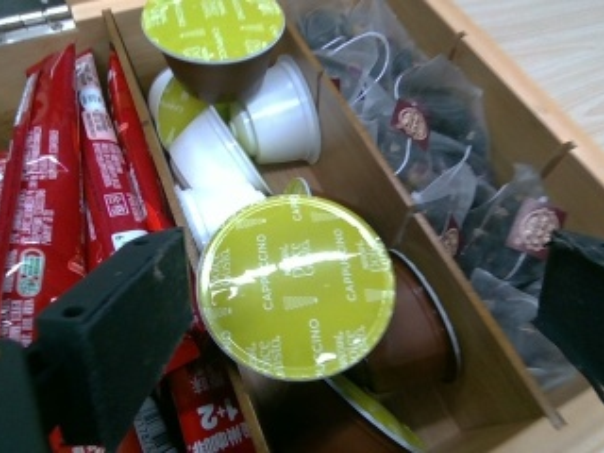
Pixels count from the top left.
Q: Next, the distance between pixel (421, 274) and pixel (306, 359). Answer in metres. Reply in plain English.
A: The direct distance between pixel (421, 274) and pixel (306, 359) works out to 0.055 meters.
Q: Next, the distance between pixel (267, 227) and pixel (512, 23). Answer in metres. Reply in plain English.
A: The direct distance between pixel (267, 227) and pixel (512, 23) works out to 0.300 meters.
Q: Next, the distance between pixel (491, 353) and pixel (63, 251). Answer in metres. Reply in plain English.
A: The direct distance between pixel (491, 353) and pixel (63, 251) works out to 0.128 meters.
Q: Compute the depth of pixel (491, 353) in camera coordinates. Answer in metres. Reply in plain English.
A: The distance between the lens and pixel (491, 353) is 0.116 meters.
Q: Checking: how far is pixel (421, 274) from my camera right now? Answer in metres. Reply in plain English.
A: The range from the camera to pixel (421, 274) is 0.135 meters.
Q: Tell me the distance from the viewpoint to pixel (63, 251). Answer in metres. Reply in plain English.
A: From where the picture was taken, pixel (63, 251) is about 0.122 meters away.
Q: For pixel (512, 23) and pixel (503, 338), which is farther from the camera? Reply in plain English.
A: Of pixel (512, 23) and pixel (503, 338), the more remote from the camera is pixel (512, 23).
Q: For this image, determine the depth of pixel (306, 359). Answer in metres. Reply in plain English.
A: The depth at pixel (306, 359) is 0.100 meters.
